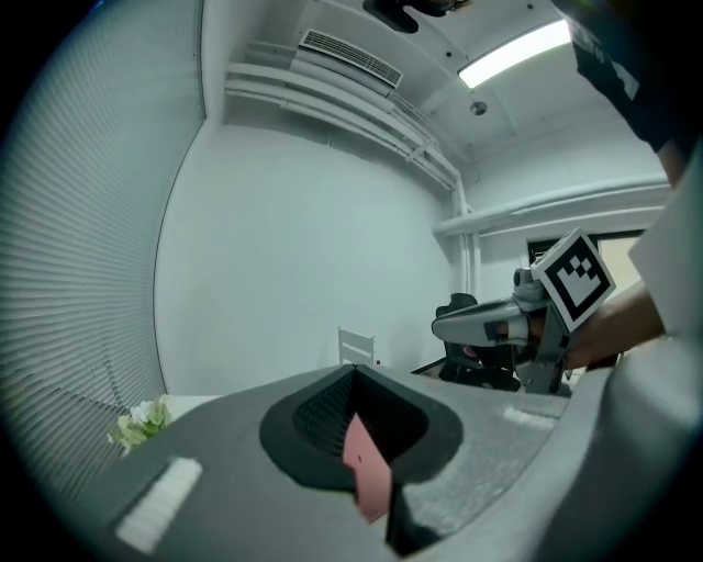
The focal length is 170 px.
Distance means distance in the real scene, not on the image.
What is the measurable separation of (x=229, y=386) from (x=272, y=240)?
3.657 ft

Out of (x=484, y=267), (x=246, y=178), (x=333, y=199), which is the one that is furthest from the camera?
(x=484, y=267)

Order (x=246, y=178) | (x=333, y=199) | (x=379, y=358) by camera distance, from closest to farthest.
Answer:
(x=246, y=178), (x=333, y=199), (x=379, y=358)

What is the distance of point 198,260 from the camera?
86.0cm

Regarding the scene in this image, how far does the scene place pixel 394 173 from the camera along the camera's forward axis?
5.735 feet

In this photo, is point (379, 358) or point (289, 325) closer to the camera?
point (289, 325)

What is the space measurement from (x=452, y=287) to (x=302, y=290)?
2132 mm

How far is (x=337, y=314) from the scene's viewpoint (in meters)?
1.357

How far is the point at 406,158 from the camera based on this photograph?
1.523 metres

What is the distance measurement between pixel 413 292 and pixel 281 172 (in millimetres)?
1757

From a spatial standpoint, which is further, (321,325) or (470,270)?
(470,270)

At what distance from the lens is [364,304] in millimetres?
1486

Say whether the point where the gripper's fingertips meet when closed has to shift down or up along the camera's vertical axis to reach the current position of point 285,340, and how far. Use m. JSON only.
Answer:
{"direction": "down", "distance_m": 0.393}

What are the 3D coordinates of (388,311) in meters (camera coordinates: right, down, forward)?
(0.362, 0.304, 1.623)

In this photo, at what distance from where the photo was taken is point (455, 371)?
1.043 metres

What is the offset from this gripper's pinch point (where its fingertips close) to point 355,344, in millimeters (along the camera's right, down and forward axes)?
(12, 356, 919)

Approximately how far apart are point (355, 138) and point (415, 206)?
1.075 m

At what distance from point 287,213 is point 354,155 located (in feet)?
3.280

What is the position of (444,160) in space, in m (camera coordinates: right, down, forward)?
(1.052, -1.378, 1.498)

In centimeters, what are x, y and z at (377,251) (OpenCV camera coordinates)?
(24.3, -28.3, 157.5)

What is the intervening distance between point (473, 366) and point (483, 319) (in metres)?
1.047

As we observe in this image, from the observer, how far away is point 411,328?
1.787m

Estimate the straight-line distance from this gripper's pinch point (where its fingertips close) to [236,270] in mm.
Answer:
1194

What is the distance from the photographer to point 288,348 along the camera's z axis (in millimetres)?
1149

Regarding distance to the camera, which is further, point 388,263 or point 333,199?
point 388,263

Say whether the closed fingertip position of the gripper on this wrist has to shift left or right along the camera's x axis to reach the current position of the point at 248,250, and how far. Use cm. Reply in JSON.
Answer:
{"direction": "left", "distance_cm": 73.0}

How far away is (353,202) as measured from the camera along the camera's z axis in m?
1.458
